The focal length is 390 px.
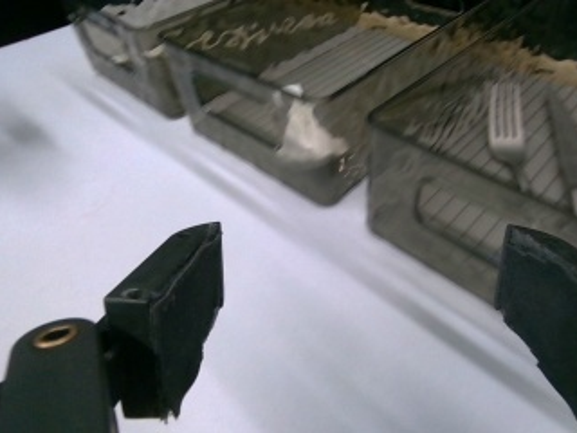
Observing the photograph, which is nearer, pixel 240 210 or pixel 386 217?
pixel 386 217

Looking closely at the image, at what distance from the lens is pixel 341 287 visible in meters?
0.208

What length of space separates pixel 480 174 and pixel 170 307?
129 mm

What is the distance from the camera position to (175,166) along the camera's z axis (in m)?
0.298

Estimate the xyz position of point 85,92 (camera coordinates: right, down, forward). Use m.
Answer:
(-0.195, -0.120, 0.394)

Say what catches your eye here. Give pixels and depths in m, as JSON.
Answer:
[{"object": "fork", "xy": [505, 123], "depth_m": 0.282}, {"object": "knife", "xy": [572, 154], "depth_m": 0.254}]

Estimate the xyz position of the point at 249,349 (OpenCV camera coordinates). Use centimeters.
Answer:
(-1.8, 6.4, 19.2)

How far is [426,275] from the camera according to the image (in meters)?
0.205

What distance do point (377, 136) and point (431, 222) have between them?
0.167 feet

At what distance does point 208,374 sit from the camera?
0.611 ft

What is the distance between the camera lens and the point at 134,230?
0.258 metres

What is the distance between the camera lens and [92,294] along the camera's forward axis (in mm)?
227

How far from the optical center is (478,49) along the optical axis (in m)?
0.231

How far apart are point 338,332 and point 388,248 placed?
0.059 m

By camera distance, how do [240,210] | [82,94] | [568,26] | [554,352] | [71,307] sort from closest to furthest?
[554,352]
[71,307]
[240,210]
[568,26]
[82,94]

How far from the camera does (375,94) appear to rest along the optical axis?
22.3 cm

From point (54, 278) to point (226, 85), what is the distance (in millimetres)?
152

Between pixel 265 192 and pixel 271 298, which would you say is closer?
pixel 271 298
